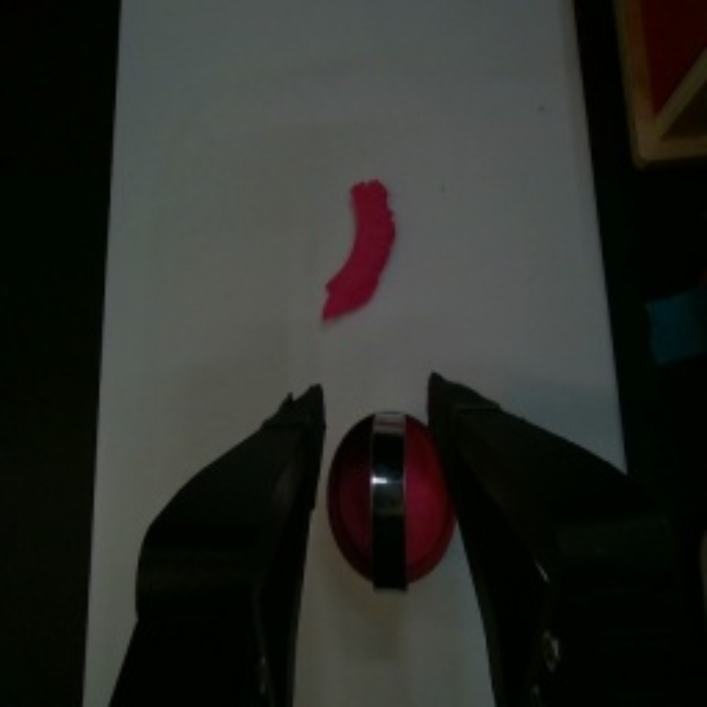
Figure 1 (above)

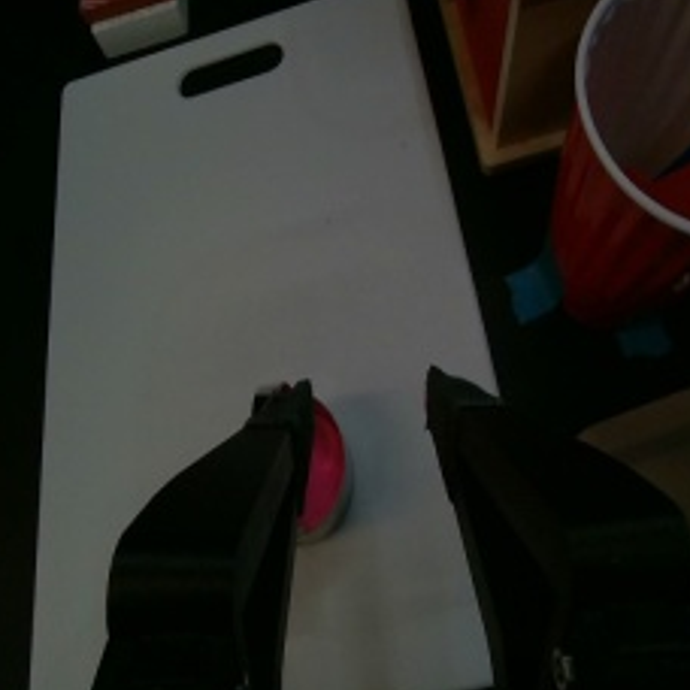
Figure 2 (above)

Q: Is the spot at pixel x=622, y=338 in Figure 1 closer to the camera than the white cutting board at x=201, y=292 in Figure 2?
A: Yes.
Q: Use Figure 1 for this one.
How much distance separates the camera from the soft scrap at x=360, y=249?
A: Around 229 millimetres.
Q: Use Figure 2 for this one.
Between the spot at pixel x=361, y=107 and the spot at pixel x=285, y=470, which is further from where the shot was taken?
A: The spot at pixel x=361, y=107.
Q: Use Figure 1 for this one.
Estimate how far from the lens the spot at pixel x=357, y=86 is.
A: Around 244 millimetres.
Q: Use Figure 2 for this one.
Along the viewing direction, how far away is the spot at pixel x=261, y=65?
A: Around 346 millimetres.
